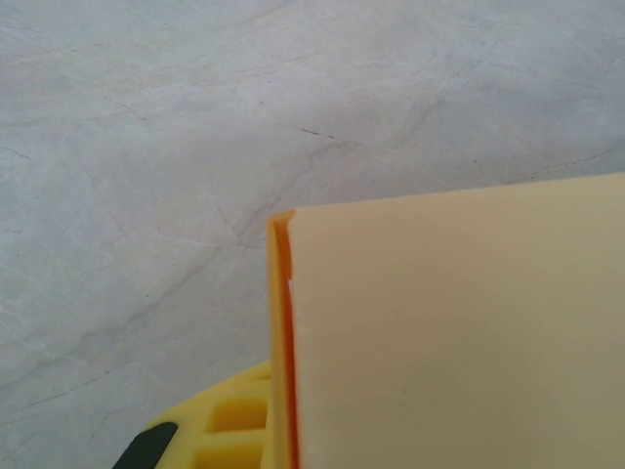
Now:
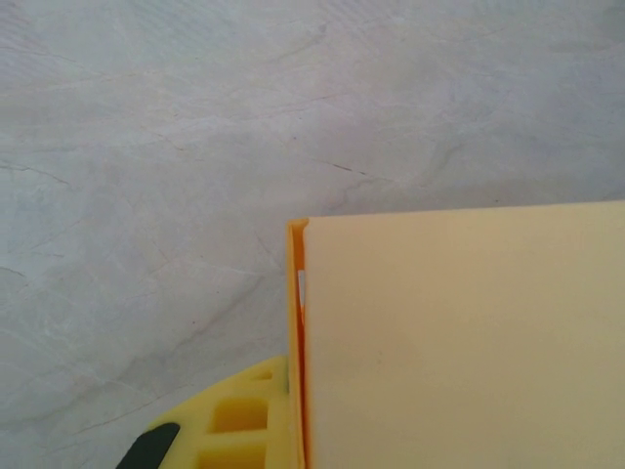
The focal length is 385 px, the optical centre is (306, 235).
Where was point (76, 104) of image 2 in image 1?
[41, 76]
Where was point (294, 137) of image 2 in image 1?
[261, 101]
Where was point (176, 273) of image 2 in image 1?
[132, 246]
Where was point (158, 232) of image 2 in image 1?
[116, 204]
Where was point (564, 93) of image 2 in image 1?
[560, 41]
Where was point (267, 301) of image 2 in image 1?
[222, 273]
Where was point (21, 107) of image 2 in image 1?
out of view
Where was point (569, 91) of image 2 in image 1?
[566, 39]
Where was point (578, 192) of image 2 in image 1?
[567, 150]
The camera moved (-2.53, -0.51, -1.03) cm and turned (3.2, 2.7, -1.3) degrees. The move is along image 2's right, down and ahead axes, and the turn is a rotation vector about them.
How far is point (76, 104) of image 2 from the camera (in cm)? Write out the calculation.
In image 1: (41, 76)
Lens distortion: small
With the camera's turn undone = (41, 76) rotated by (-3.2, -2.7, 1.3) degrees = (23, 90)
Disparity in x = 23 - 76 = -53 px
Pixels from centre = 23 - 306 = -283 px
Depth = (focal length × move right - pixels from centre × move ahead) / disparity = (385 × (-2.53) - (-283) × (-1.03)) / (-53) = (-974.05 - 291.49) / (-53) = -1265.54 / (-53) = 23.9 cm
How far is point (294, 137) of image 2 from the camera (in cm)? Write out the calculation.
In image 1: (261, 101)
Lens distortion: small
With the camera's turn undone = (261, 101) rotated by (-3.2, -2.7, 1.3) degrees = (246, 123)
Disparity in x = 246 - 294 = -48 px
Pixels from centre = 246 - 306 = -60 px
Depth = (focal length × move right - pixels from centre × move ahead) / disparity = (385 × (-2.53) - (-60) × (-1.03)) / (-48) = (-974.05 - 61.8) / (-48) = -1035.85 / (-48) = 21.6 cm
